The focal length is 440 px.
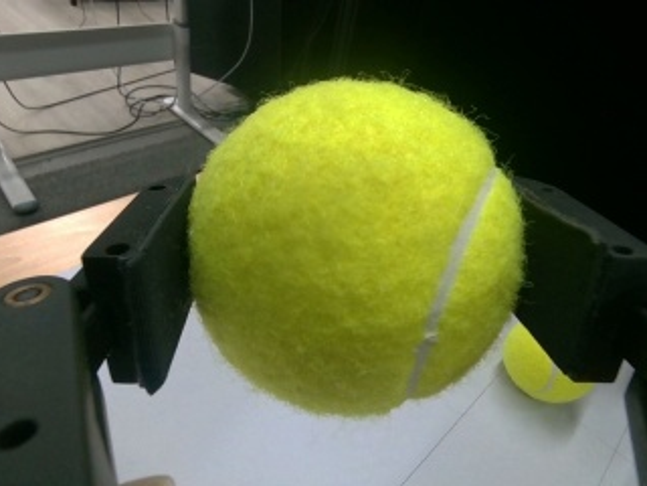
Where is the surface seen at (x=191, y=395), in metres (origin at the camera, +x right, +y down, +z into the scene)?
(-0.092, 0.106, 0.302)

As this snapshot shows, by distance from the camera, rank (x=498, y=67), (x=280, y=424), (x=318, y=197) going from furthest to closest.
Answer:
(x=498, y=67), (x=280, y=424), (x=318, y=197)

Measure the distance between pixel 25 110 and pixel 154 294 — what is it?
2.220 m

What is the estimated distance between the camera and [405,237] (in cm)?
7.5

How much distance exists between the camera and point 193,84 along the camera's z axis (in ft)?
7.434

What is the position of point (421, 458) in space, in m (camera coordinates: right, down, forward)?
(0.067, 0.147, 0.299)

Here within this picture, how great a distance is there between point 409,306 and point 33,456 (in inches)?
2.19

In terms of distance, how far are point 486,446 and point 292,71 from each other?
1.675 meters

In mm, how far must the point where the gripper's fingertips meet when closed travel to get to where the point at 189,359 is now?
256

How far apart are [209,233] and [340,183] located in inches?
1.18

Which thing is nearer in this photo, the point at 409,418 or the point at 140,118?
the point at 409,418

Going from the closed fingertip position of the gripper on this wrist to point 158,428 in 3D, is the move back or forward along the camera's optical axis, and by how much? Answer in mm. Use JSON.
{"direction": "forward", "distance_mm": 174}

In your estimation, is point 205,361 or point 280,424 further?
point 205,361

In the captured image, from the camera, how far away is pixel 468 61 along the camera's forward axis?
3.392 ft

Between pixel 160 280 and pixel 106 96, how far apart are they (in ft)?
7.623

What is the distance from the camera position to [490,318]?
0.084 meters

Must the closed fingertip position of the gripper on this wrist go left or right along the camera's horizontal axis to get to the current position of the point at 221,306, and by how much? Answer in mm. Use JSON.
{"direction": "left", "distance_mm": 24}

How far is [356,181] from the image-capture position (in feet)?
0.246

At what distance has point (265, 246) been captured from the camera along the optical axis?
0.259ft

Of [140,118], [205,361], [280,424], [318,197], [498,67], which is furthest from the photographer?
[140,118]

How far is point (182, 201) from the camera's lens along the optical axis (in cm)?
9.7

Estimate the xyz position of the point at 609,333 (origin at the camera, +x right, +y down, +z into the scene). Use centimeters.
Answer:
(5.2, 1.6, 8.0)

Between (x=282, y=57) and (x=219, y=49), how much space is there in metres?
0.378

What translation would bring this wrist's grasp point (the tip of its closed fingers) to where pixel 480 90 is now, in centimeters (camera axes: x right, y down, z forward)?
(36.5, -35.4, 92.5)

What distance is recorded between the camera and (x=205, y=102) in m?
2.132

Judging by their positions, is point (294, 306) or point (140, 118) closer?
point (294, 306)

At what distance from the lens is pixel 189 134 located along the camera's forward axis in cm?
191.0
